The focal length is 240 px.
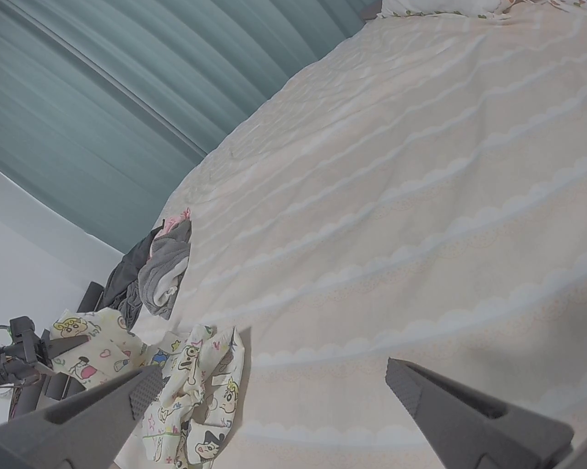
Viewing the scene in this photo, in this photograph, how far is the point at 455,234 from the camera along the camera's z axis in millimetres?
193

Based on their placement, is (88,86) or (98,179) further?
(98,179)

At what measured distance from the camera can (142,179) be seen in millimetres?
1679

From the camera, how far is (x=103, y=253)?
6.809ft

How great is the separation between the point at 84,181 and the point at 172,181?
85.8 cm

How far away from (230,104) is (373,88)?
122.2 cm

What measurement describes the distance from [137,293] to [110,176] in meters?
1.52

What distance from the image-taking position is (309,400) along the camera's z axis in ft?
0.62

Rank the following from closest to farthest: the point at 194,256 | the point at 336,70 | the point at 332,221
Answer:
the point at 332,221
the point at 194,256
the point at 336,70

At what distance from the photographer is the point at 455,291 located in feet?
0.56

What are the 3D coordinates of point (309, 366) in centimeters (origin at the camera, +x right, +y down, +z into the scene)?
(1.8, 12.8, 21.2)

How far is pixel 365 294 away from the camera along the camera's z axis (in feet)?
0.73

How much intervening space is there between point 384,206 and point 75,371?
468 mm

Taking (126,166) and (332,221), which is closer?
(332,221)

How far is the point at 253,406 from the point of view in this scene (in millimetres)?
217

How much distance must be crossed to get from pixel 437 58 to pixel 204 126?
1471 millimetres

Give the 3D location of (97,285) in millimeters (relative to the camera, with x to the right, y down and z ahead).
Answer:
(-1993, 504, 1900)

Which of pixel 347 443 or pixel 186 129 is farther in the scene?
pixel 186 129

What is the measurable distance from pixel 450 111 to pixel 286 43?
4.281 ft

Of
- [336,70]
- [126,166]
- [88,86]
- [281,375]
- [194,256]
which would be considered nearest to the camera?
[281,375]

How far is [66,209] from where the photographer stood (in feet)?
5.68

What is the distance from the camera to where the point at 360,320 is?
20.9cm

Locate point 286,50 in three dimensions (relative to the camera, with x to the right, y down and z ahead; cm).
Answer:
(-1.9, -106.7, 118.4)
